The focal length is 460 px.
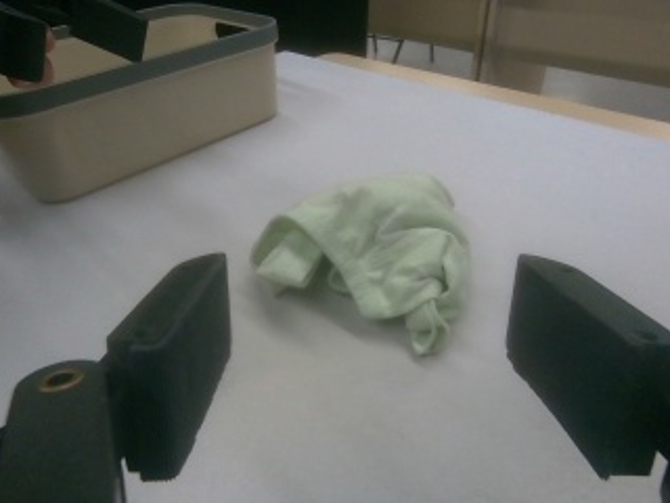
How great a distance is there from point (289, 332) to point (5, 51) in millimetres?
174

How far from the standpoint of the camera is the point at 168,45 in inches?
21.10

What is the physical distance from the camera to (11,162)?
1.148 ft

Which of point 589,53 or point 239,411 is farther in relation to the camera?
point 589,53

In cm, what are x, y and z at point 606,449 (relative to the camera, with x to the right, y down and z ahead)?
(4.2, 3.1, 7.1)

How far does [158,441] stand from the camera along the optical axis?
0.217 ft

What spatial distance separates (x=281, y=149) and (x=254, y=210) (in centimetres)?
10.2

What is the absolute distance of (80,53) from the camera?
0.479m

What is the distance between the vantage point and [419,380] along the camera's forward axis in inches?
8.58

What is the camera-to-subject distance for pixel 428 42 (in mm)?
1837

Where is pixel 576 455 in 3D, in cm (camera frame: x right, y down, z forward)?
(9.8, 8.3, 18.6)

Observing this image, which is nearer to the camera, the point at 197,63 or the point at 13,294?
the point at 13,294

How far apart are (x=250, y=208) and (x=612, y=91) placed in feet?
6.212

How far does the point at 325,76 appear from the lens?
58.7 cm

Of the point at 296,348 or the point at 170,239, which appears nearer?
the point at 296,348

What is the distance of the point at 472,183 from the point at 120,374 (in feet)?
1.104

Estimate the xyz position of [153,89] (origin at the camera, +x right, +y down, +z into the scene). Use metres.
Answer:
(-0.149, -0.134, 0.371)

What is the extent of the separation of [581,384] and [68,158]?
0.384 meters

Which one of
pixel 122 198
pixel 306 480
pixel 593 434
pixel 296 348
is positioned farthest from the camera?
pixel 122 198

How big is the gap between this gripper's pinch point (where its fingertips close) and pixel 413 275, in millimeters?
120

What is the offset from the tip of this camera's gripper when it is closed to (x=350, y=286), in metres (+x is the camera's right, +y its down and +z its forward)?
(0.001, 0.011, 0.121)

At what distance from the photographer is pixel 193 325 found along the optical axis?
73 millimetres

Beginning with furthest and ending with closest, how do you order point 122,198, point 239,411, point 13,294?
point 122,198, point 13,294, point 239,411

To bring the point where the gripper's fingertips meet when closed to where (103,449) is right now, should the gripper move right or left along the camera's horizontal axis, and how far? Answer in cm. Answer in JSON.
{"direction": "left", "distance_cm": 3.2}

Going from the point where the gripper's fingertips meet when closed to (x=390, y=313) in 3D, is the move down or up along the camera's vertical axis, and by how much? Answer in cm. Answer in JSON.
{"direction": "down", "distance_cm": 2.5}

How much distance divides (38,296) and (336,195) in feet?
0.659

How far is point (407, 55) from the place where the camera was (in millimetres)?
2037
